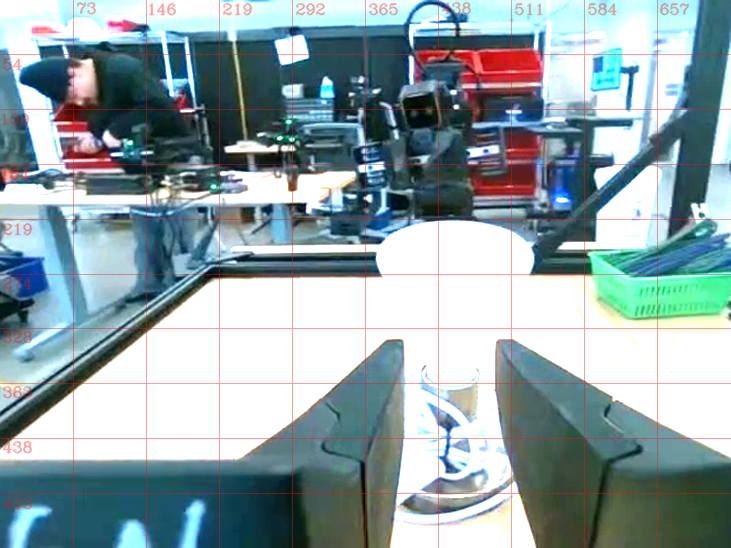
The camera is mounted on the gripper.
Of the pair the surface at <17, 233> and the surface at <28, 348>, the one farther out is the surface at <17, 233>.
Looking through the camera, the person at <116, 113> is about 2.6 m away.
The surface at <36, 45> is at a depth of 4.7 m.
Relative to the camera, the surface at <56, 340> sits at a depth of 2.8 m.
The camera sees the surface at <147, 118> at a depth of 2.6 m.
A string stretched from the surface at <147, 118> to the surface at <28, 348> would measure 1.3 m.
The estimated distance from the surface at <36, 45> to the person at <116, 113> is 3.0 m.
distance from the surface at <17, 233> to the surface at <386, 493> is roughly 4.4 m
